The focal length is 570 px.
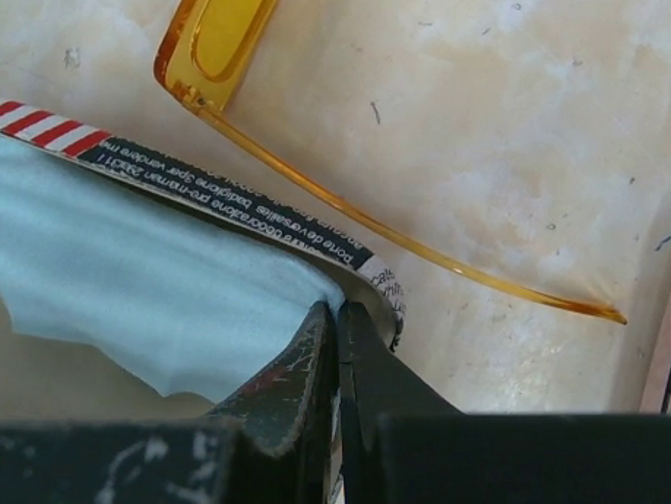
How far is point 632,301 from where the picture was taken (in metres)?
0.176

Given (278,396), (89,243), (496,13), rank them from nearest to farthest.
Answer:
1. (278,396)
2. (89,243)
3. (496,13)

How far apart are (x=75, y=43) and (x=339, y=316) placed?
138 millimetres

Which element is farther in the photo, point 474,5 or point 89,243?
point 474,5

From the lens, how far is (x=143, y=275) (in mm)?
157

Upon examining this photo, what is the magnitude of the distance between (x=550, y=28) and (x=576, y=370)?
0.109 metres

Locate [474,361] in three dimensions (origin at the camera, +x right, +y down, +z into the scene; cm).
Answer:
(4.5, 3.5, 18.3)

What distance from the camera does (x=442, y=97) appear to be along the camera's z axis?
0.181m

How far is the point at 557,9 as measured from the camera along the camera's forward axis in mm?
176

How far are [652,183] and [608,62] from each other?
4.1cm

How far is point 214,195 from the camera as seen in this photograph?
13.8cm

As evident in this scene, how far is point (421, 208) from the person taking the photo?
0.183 meters

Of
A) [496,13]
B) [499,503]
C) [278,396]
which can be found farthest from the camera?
[496,13]

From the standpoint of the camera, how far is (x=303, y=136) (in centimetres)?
18.7

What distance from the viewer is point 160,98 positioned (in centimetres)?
19.2

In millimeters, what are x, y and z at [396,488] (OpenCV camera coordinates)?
(4, 14, 33)

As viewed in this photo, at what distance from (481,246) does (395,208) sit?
0.099 ft

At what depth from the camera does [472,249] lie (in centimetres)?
18.2

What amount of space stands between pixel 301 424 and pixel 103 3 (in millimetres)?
176

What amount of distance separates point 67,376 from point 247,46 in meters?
0.112

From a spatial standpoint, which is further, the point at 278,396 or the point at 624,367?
the point at 624,367

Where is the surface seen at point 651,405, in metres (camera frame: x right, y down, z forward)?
(0.092, 0.045, 0.164)

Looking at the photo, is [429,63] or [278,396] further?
[429,63]
